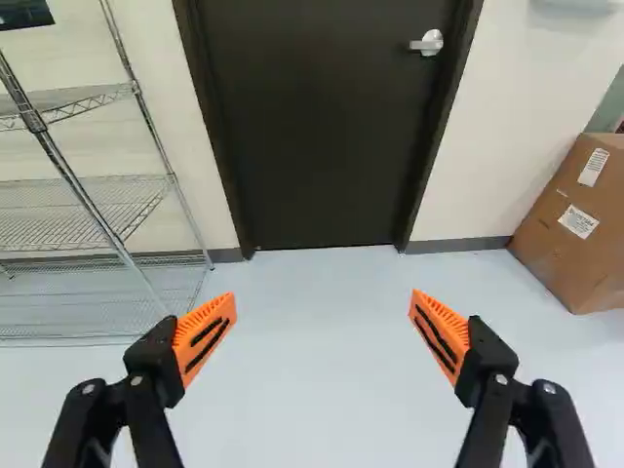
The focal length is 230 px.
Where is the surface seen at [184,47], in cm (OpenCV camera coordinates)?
(-42.6, -61.9, 71.7)

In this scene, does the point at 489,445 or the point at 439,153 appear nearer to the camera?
the point at 489,445

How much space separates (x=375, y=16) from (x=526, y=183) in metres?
1.068

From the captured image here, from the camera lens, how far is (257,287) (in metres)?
1.324

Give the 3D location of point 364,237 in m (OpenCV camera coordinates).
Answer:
(0.267, -0.037, 1.411)

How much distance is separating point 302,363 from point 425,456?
1.769 feet

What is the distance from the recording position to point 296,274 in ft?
4.548

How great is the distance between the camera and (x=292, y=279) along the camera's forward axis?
1.361 m

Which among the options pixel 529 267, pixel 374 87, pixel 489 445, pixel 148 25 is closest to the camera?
pixel 489 445

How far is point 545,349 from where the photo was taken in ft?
3.260

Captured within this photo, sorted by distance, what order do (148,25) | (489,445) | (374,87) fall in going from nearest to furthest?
(489,445) < (148,25) < (374,87)

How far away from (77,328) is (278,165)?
126.5 centimetres

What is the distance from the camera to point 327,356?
104.2cm

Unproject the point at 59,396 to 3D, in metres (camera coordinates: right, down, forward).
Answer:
(-1.057, 0.621, 0.897)

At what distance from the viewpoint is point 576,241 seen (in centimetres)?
103.4

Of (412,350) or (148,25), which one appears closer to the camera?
(148,25)

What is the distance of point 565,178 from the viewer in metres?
1.073

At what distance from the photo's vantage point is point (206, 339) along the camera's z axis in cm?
14.7

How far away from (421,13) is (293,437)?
61.98 inches

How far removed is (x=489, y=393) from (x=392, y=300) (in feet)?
3.918

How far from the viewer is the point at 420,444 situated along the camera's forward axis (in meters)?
0.797

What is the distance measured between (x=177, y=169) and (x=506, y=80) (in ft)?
4.516
